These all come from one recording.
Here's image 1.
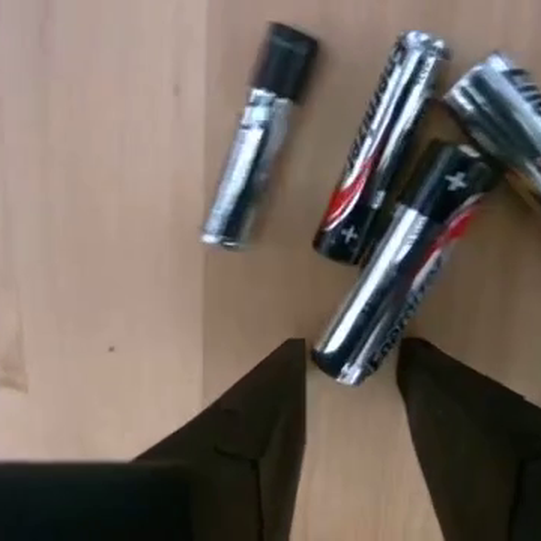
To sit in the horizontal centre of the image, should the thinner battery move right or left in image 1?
left

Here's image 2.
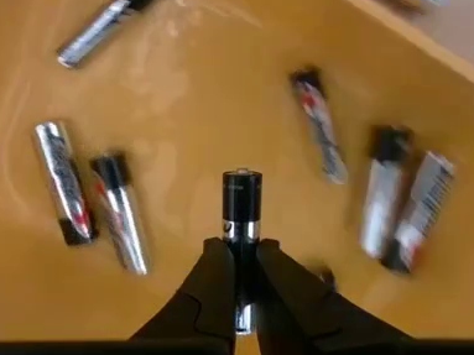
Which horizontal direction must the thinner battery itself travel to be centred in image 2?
right

